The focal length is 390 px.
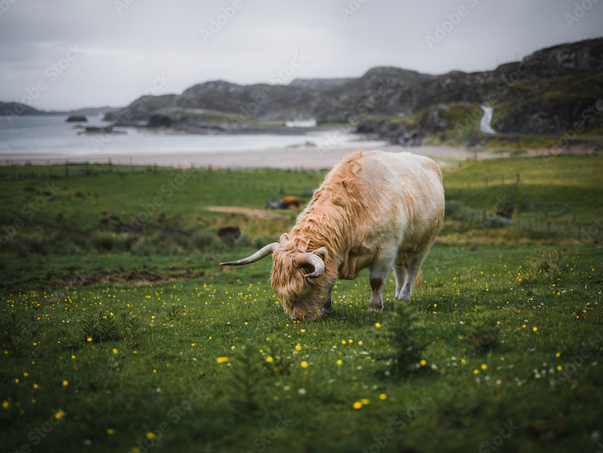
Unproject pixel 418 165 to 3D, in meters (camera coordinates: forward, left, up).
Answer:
(9.28, -2.78, 1.45)

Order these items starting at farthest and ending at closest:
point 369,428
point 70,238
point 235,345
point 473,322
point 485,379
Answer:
point 70,238 → point 235,345 → point 473,322 → point 485,379 → point 369,428

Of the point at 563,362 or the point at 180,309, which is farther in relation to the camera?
the point at 180,309

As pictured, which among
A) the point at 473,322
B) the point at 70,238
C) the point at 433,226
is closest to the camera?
the point at 473,322

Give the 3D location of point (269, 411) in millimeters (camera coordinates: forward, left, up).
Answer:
(4327, 351, -2042)

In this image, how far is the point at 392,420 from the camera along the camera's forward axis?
399cm

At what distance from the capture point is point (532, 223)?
93.7ft

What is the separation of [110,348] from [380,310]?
5173mm

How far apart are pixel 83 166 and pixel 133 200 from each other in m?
23.6

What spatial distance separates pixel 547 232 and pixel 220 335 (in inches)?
970

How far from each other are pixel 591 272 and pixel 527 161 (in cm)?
4927

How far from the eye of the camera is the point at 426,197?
873 cm

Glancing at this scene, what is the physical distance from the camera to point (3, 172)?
47063mm

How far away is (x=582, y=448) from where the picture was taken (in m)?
3.40

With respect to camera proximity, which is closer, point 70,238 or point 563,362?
point 563,362

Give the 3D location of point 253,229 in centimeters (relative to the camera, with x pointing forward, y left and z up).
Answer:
(2921, 358, -25)

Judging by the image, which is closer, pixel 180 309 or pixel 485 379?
pixel 485 379

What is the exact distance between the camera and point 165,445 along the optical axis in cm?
387

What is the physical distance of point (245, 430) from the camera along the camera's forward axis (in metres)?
4.01

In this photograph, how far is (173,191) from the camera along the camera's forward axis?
44.1 metres

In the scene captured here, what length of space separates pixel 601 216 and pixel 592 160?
905 inches

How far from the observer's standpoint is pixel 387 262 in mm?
7790

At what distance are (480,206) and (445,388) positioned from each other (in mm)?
35597
